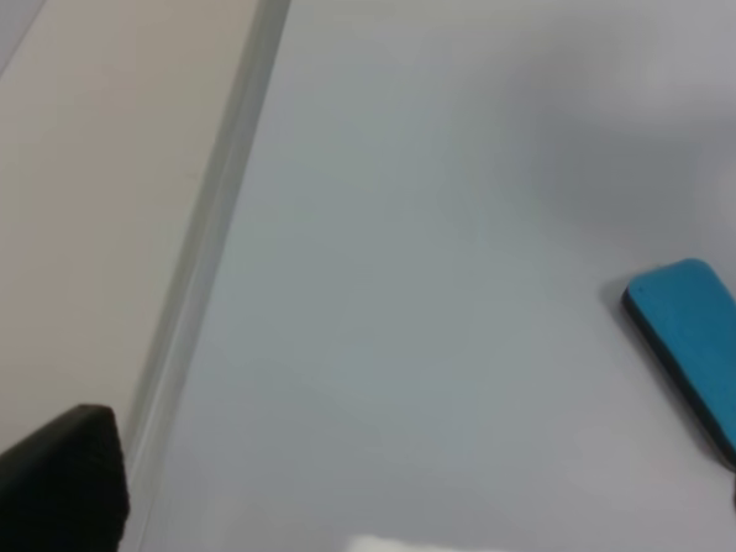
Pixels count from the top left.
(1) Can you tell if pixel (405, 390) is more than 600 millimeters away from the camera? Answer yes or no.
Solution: No.
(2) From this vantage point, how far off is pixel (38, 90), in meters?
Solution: 0.471 meters.
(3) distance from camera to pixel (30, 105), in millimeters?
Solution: 462 millimeters.
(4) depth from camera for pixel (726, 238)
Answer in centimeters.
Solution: 40.6 centimeters.
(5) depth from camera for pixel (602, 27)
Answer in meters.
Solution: 0.494 meters.
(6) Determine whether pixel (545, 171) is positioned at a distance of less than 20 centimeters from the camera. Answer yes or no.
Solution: No.
